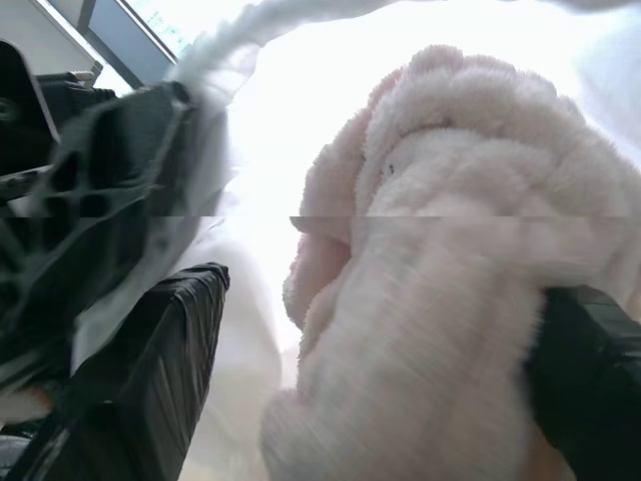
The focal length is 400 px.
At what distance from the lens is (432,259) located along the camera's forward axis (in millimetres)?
66

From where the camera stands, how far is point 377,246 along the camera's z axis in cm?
7.2

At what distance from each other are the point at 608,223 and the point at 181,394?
0.281 feet

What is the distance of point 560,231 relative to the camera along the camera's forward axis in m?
0.072

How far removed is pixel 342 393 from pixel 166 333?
0.101 ft

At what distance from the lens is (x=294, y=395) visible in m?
0.072

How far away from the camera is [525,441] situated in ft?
0.223

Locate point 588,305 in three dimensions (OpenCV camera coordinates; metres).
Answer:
(0.045, 0.011, 0.065)

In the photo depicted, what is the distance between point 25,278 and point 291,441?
0.205ft

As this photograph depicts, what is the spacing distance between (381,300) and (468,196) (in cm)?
2.5

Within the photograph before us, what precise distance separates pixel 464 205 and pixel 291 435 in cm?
5.0

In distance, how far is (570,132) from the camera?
78 millimetres

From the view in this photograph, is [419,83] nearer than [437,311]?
No

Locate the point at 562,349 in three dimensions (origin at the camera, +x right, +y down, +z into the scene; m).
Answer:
(0.041, 0.018, 0.065)

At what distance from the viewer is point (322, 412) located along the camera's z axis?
6.5cm

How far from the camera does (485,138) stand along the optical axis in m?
0.079

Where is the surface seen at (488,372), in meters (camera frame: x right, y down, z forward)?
(0.029, 0.022, 0.066)

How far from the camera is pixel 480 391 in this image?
0.212 ft

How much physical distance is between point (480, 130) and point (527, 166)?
12mm
